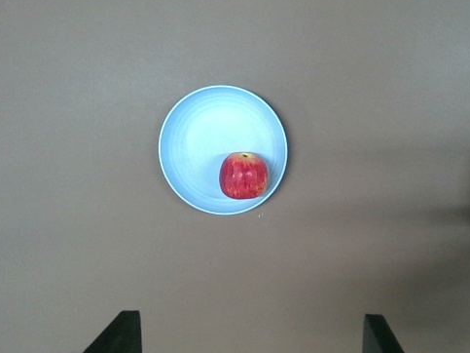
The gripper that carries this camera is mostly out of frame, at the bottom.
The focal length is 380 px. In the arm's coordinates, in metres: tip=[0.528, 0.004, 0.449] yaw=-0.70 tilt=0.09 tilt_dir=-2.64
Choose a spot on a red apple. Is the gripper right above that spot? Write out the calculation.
Red apple: pixel (244, 169)
Going straight down, the gripper lands at: (279, 184)
Offset right in the image ≈ -0.048 m
Offset up in the image ≈ 0.033 m
Image right, in the arm's axes = (cos(yaw), sin(yaw)) = (cos(-0.70), sin(-0.70)) = (0.765, -0.644)
Image up, in the arm's axes = (-sin(yaw), cos(yaw)) = (0.644, 0.765)
Move = offset right × image right + offset up × image up = -0.048 × (0.765, -0.644) + 0.033 × (0.644, 0.765) = (-0.015, 0.056) m
Goal = tip + move = (0.528, 0.004) + (-0.015, 0.056) = (0.513, 0.060) m
Length of the move = √((-0.015)² + 0.056²) = 0.058 m
Lined up (within 0.02 m)? 0.058 ≥ 0.02, so no
